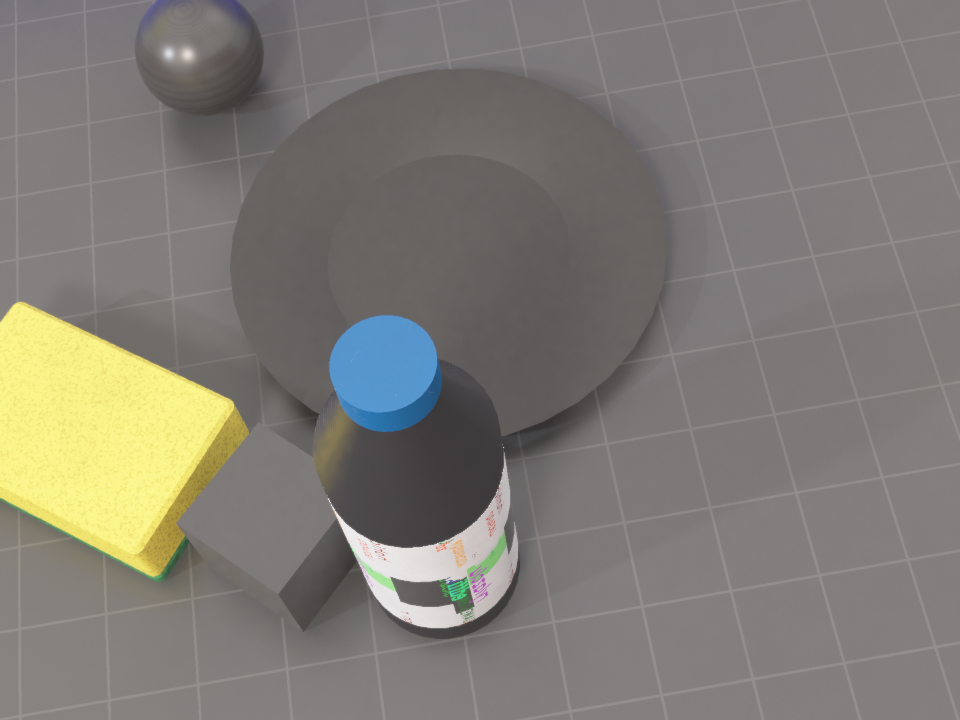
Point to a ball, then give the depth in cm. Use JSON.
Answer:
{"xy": [199, 54], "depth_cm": 60.2}

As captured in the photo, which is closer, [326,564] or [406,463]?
[406,463]

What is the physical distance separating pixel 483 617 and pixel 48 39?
36.1 centimetres

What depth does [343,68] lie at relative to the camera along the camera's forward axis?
0.655m

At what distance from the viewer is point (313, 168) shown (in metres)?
0.617

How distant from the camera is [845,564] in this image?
530 mm

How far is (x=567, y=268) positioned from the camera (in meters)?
0.592

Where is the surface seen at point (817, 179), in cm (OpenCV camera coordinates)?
(14.6, -7.8, 60.8)

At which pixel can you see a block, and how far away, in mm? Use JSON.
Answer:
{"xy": [271, 528], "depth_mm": 503}

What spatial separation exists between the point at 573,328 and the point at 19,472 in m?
0.224

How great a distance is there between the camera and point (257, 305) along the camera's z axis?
585 millimetres

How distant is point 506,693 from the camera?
1.698 ft

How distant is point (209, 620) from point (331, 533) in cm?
7.1

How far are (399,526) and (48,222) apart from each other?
0.289m

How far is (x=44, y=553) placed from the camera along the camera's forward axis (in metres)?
0.556

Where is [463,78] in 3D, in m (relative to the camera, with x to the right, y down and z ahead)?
(-0.007, -0.126, 0.630)

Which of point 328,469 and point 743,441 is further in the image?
point 743,441

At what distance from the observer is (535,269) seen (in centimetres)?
59.3

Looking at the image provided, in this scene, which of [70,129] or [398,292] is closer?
[398,292]
